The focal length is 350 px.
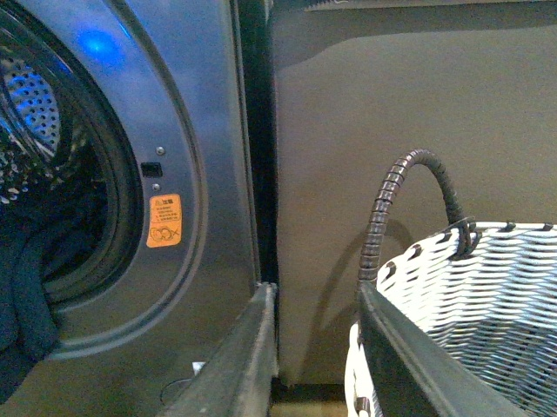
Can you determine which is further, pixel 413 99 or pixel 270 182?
pixel 270 182

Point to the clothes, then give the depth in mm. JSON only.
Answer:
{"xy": [27, 287], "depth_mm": 400}

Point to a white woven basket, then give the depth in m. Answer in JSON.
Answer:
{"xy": [479, 305], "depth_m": 0.352}

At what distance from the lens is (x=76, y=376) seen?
1.561ft

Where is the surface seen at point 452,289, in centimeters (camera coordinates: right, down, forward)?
(16.6, 7.4, 32.8)

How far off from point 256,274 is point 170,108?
0.20 meters

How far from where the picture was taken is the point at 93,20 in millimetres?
258

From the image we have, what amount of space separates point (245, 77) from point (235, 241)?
15.9cm

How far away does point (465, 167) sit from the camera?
0.33 m

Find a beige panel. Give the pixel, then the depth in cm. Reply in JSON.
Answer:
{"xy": [392, 104], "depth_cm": 30.7}

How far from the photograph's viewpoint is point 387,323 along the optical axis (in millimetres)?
80

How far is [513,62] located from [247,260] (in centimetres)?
30.2

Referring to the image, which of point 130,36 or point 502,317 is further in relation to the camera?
point 502,317

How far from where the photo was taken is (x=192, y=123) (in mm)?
298

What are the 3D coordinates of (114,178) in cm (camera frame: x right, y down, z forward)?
(-15.9, -3.3, 33.3)

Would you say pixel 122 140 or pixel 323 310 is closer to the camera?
pixel 122 140

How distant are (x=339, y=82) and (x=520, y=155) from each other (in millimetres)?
186

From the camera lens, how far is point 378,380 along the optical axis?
0.08 m

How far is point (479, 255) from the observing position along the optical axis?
31.2 cm

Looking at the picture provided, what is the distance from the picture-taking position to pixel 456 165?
1.091 ft
